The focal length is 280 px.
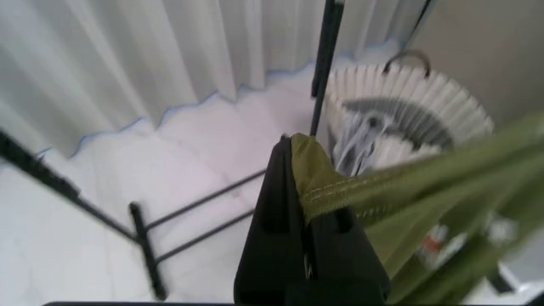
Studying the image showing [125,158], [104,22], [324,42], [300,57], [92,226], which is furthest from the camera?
[300,57]

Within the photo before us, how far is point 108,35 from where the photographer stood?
100.1 centimetres

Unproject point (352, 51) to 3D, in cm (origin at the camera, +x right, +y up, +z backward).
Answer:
(48.9, 62.7, -164.7)

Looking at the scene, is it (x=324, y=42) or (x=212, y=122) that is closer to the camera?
(x=324, y=42)

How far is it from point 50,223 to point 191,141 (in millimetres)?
664

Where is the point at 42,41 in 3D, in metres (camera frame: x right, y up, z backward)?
(-0.807, 0.405, -0.957)

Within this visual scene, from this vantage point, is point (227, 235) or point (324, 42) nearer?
point (324, 42)

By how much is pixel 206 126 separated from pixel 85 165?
58.5cm

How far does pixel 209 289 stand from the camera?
972mm

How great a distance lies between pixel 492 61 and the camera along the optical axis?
1236mm

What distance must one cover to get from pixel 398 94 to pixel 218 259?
35.76 inches

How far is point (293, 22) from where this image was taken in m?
1.331

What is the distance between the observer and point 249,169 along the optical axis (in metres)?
1.251

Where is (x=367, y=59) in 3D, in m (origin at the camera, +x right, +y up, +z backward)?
(0.596, 0.596, -1.691)

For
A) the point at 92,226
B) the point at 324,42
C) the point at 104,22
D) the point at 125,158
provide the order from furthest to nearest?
the point at 125,158, the point at 92,226, the point at 104,22, the point at 324,42

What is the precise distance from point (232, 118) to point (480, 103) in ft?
4.040

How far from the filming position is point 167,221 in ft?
3.654

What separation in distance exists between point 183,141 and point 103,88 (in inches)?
16.05

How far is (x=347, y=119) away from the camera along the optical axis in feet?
2.564

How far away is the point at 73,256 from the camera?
3.414ft

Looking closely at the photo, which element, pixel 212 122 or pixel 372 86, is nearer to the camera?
pixel 372 86

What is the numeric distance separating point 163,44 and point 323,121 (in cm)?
74.9

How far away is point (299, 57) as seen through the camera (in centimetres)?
152.9
